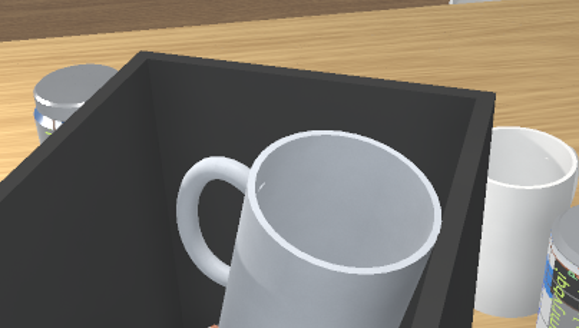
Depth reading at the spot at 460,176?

36.9 cm.

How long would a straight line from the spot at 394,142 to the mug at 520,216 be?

14.7 cm.

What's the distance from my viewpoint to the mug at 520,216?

55.8 cm.

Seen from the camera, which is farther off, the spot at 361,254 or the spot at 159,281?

The spot at 159,281.

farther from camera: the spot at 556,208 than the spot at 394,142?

Yes.

